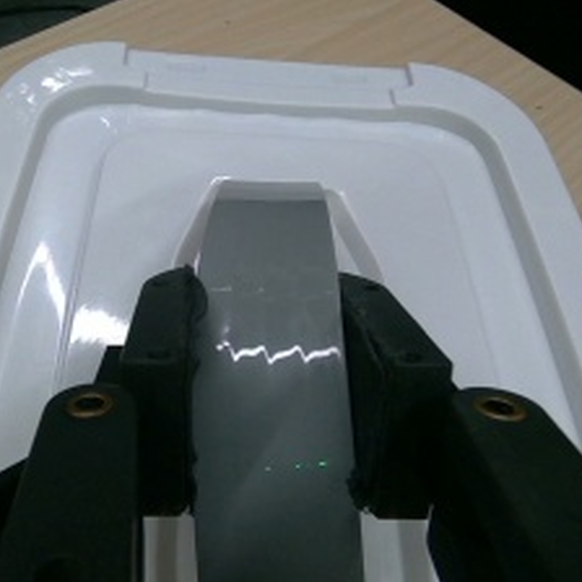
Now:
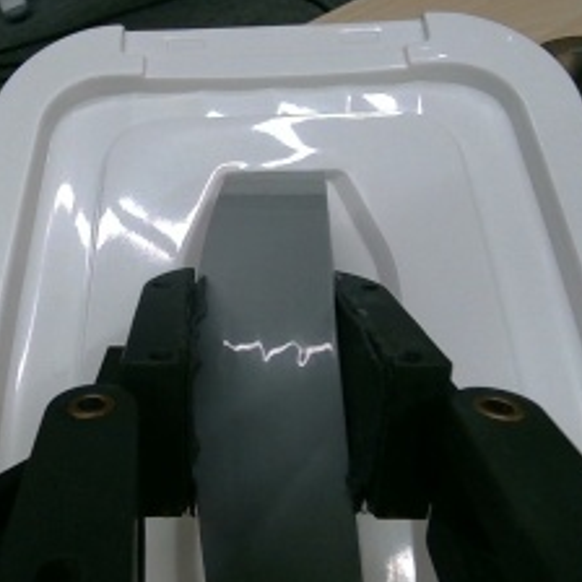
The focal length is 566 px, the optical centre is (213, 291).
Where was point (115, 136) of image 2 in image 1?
moved
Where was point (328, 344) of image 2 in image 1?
moved
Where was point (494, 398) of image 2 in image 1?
on the gripper
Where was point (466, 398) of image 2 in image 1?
on the gripper
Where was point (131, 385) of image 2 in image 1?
on the gripper
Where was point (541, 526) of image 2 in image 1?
on the gripper
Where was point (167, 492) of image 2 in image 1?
on the gripper
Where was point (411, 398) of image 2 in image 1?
on the gripper
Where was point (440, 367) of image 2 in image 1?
on the gripper
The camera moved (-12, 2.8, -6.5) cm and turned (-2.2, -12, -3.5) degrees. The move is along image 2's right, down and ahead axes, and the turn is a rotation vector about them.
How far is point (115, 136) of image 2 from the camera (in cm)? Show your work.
Match in image 1: it moved, so can't triangulate
Depth by eye: about 19.9 cm
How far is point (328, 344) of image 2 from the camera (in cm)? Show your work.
Match in image 1: it moved, so can't triangulate
Depth by eye: about 9.5 cm
